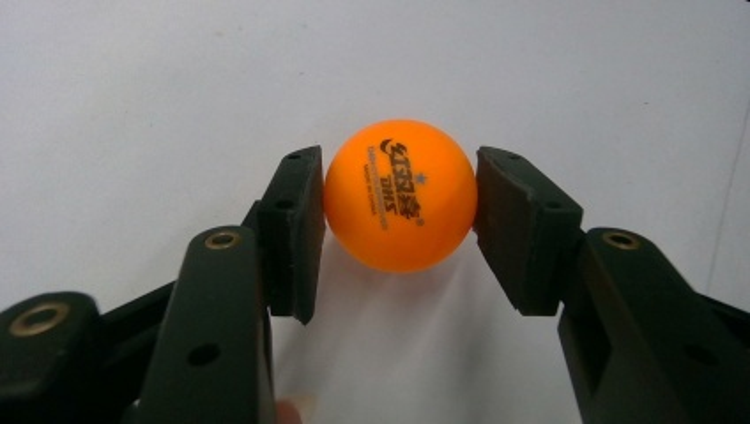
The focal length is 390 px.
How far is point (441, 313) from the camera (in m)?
0.12
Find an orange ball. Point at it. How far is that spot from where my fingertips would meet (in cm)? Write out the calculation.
Where the fingertips would meet: pixel (391, 195), depth ≈ 10.8 cm
Orange ball: pixel (398, 191), depth ≈ 8.2 cm
Forward = object depth − fingertip depth = 8.2 − 10.8 = -2.6 cm
Right of the fingertips ≈ 0.0 cm
Down from the fingertips ≈ 0.0 cm
Straight-line distance = √(forward² + right² + down²) = √((-2.6)² + 0.0² + 0.0²) = 2.6 cm
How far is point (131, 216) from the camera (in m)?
0.12
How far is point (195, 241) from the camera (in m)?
0.07
